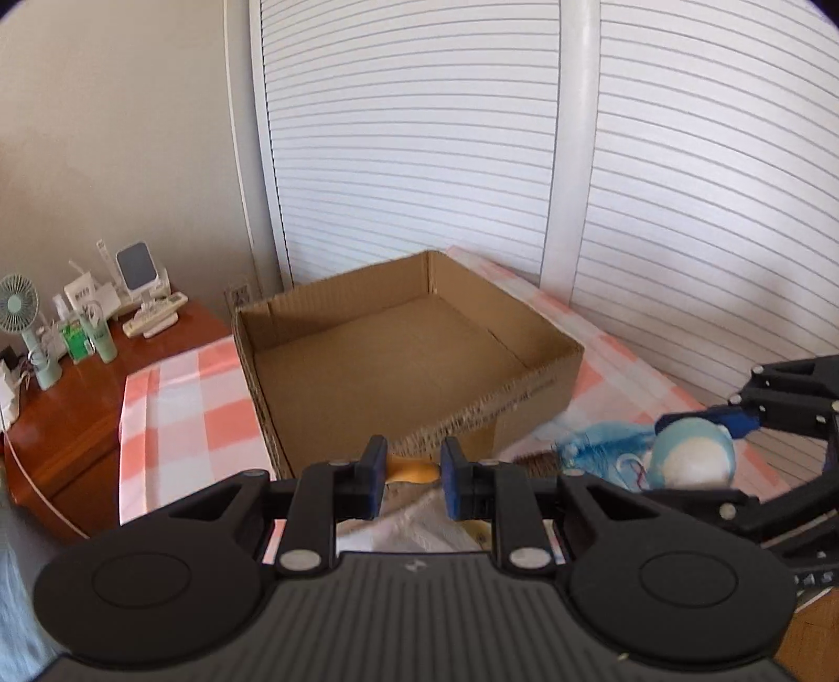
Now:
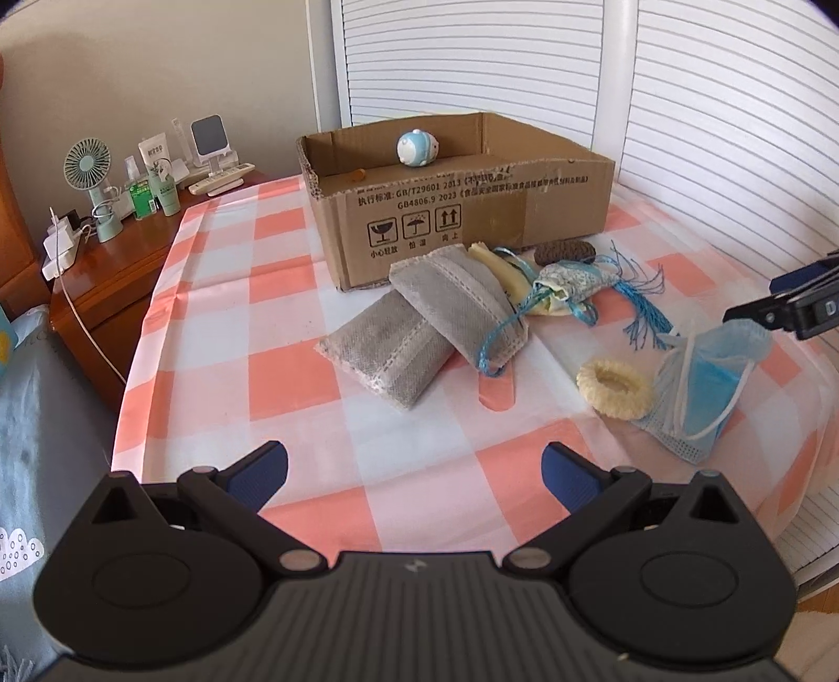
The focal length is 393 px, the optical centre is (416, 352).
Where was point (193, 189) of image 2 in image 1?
[127, 330]
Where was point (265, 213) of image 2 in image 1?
[212, 405]
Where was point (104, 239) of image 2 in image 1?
[45, 386]
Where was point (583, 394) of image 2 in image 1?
hidden
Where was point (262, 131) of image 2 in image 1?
[192, 240]
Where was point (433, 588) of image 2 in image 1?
on the gripper
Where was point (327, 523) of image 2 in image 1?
out of view
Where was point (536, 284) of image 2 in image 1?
hidden
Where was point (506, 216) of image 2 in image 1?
[475, 443]
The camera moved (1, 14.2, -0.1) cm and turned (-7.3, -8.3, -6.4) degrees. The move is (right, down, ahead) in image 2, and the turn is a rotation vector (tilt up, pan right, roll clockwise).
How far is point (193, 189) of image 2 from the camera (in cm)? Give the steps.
In image 1: (127, 330)
Lens distortion: too large to triangulate
Depth ≈ 59.7 cm
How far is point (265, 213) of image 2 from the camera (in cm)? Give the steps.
In image 1: (212, 405)
Lens distortion: too large to triangulate
Depth ≈ 40.1 cm
